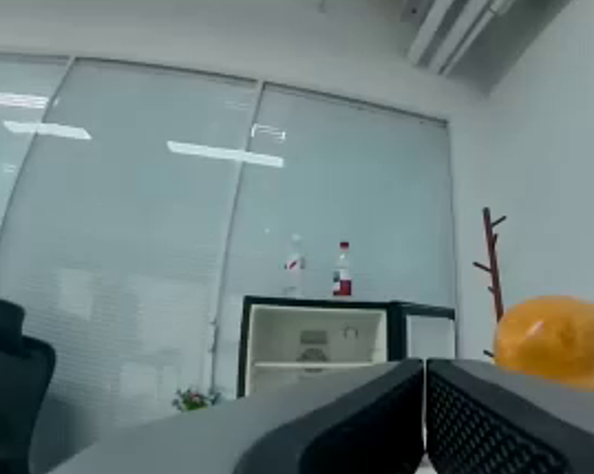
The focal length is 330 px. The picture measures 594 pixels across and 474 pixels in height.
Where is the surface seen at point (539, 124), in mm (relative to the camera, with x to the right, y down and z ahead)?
(1120, -535, 1224)

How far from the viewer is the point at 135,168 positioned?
157.1cm

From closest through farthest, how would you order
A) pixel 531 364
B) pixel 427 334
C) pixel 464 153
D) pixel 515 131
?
pixel 531 364 < pixel 427 334 < pixel 515 131 < pixel 464 153

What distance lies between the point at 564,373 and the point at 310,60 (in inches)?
76.39

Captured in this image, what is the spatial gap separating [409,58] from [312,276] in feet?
4.659

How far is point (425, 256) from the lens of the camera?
59.57 inches

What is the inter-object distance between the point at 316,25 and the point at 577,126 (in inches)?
62.87

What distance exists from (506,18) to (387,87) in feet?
3.061

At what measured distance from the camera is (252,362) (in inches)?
36.48

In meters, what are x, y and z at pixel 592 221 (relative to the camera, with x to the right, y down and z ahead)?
(1.070, -0.031, 0.902)

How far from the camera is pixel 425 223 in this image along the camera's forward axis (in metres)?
1.555

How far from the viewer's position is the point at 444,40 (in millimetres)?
1566

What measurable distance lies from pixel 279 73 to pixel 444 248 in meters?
1.275

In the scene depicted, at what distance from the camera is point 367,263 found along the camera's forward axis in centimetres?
150.0

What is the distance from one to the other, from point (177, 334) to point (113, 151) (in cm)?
88.2

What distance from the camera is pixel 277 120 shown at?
5.451 ft

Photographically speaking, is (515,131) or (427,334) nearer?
(427,334)

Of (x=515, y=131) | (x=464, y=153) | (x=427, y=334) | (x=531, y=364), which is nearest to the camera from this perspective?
(x=531, y=364)

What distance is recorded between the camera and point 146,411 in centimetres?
134.0

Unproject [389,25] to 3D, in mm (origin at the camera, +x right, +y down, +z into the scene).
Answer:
(523, -1392, 1868)

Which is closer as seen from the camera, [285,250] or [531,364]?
[531,364]

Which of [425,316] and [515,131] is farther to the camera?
[515,131]

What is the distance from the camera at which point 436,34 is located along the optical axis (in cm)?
159.7
